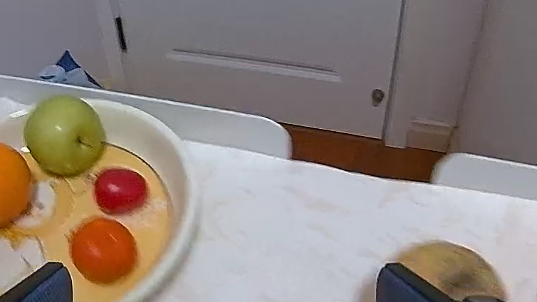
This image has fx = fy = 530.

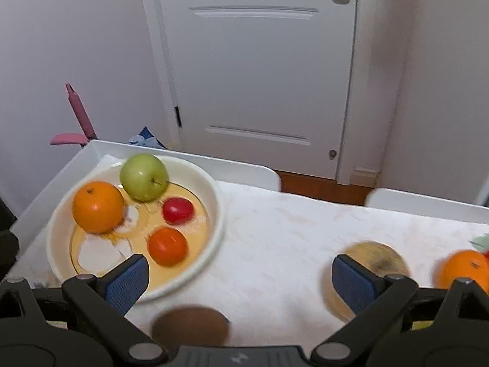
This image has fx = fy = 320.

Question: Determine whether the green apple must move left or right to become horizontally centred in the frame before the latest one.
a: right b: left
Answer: a

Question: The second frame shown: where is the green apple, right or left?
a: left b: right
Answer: a

